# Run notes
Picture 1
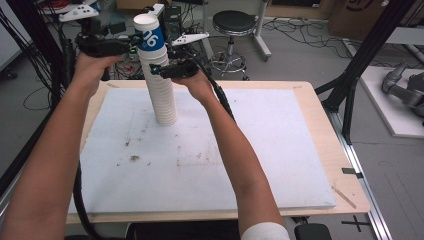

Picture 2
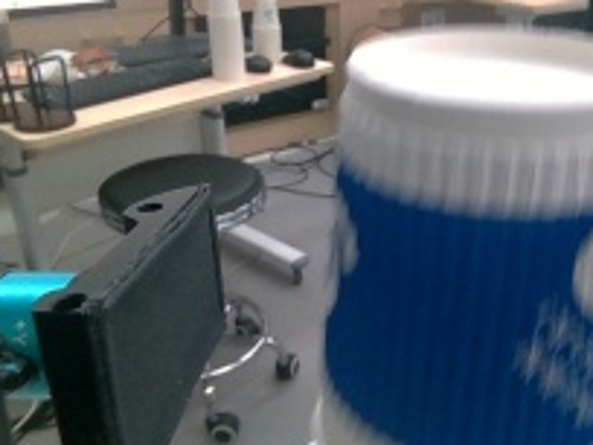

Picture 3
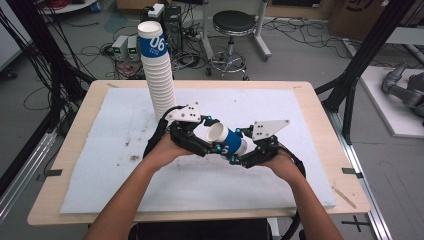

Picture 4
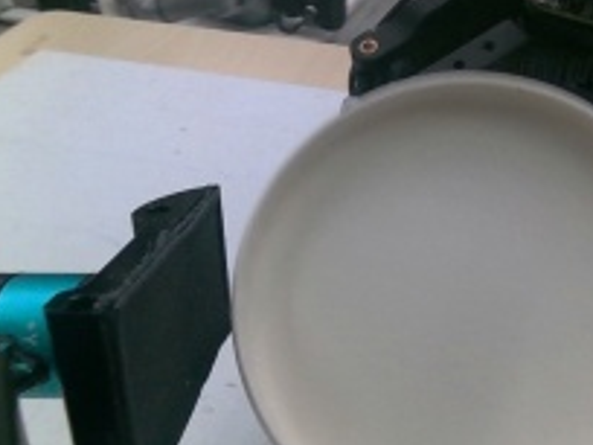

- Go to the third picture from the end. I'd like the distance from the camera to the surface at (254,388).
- 1.57 m
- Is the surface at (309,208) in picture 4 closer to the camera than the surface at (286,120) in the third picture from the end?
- yes
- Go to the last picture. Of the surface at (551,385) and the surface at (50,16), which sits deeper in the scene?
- the surface at (50,16)
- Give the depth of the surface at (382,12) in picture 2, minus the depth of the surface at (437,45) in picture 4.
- 2.74 m
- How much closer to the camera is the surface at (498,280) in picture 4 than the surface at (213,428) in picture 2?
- 1.36 m
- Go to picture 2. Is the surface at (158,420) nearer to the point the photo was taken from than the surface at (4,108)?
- yes
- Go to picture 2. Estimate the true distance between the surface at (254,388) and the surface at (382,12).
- 1.99 m
